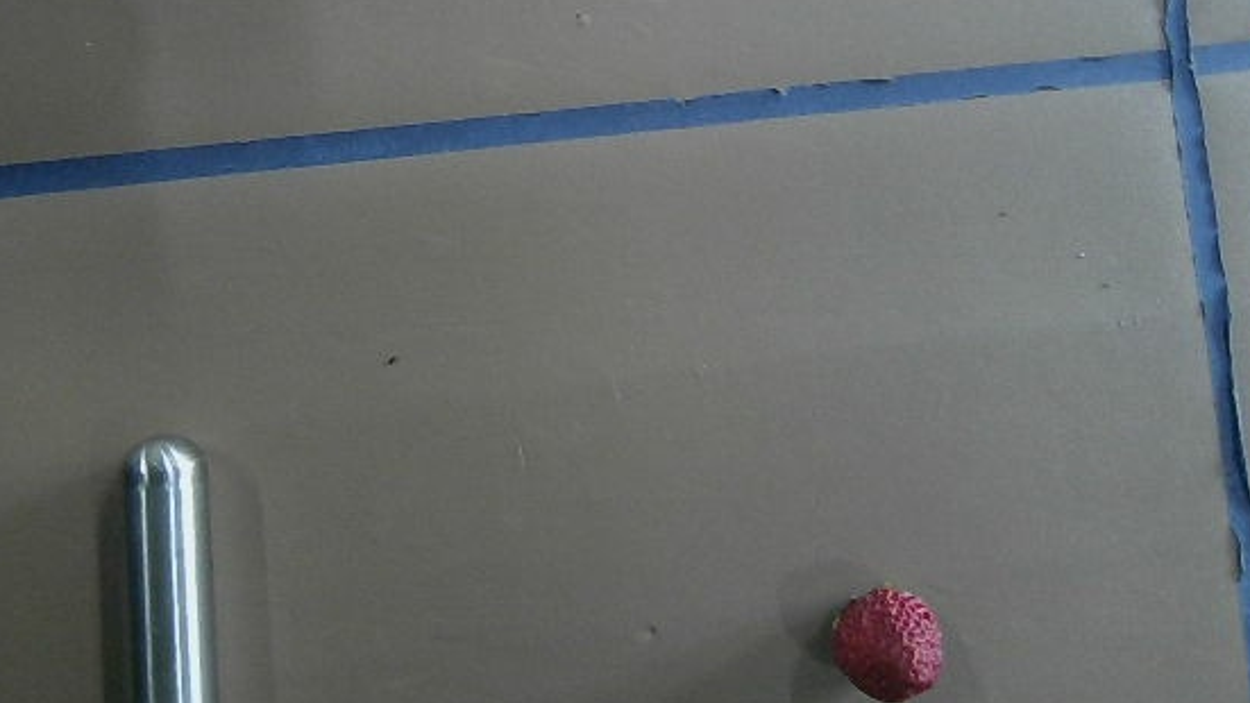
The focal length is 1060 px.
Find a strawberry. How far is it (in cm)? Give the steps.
Pixel: (883, 633)
Edge pixels: (842, 668), (937, 620)
Size in the image = √((937 − 842)² + (668 − 620)²) = 106 px
Physical size ≈ 3.1 cm
Distance from the camera = focal length × physical size / size in the image = 1060 × 3.1 / 106 = 31.0 cm
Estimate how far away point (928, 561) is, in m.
0.329
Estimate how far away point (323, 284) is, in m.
0.321
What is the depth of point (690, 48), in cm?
33.3
